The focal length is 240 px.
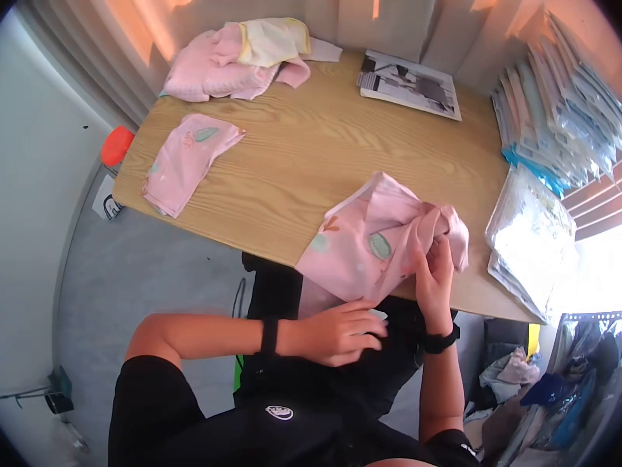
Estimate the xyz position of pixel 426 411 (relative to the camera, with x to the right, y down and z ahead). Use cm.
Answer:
(21.8, 33.9, 31.7)

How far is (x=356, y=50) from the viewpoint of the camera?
51.8 cm

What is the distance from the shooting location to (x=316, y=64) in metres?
0.52

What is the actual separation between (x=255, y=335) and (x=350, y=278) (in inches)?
6.71

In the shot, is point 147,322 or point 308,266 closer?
point 147,322

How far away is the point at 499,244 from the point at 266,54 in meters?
0.64

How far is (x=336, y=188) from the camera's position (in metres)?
0.42

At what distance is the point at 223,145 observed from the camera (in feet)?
1.44

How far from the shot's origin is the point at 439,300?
30.7 centimetres

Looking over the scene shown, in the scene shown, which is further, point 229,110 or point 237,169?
point 229,110

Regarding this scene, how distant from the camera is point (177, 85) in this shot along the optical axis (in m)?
0.43

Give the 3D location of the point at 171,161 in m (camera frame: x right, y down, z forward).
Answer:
(-0.305, -0.156, 0.440)

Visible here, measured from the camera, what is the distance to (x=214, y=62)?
17.12 inches

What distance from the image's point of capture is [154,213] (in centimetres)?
42.0

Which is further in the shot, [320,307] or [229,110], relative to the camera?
[229,110]

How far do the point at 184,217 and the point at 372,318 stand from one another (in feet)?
1.25

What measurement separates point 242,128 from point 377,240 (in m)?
0.35

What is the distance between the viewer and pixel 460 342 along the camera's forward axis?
1.00 metres

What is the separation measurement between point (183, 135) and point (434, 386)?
2.345 ft

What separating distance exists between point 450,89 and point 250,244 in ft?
2.04

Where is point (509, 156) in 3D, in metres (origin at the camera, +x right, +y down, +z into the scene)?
(0.482, -0.180, 0.402)
